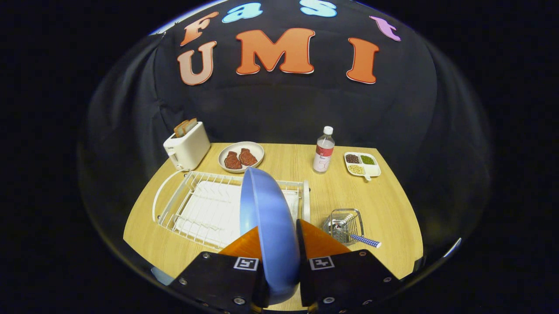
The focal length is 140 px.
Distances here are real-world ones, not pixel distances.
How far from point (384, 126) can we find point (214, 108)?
0.907 meters

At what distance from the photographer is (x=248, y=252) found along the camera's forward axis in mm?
77

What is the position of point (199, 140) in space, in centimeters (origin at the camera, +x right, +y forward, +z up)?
(-35.8, 52.7, 11.0)

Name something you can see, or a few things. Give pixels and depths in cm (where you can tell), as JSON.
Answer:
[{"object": "white dish rack", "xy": [205, 209], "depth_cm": 36.0}, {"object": "wire basket", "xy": [345, 224]}, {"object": "blue plate", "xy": [269, 218]}, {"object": "spoon", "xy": [364, 240]}]

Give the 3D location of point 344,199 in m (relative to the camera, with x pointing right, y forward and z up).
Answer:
(0.185, 0.397, -0.129)

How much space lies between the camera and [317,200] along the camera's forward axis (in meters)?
0.402

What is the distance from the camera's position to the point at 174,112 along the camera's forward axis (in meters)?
0.673

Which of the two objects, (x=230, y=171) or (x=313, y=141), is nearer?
(x=230, y=171)

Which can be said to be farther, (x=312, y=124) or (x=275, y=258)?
(x=312, y=124)

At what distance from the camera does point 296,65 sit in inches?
18.07

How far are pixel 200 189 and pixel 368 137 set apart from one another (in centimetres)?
81.7

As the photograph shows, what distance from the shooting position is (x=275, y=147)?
0.630m

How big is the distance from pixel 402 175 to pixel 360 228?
2.664 feet

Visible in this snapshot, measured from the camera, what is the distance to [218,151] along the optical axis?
1.998 feet

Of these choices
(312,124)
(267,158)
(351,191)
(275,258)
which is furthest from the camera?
(312,124)

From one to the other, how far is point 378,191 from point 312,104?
0.492 metres

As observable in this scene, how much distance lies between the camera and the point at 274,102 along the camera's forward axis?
0.598 meters

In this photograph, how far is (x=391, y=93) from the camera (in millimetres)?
460
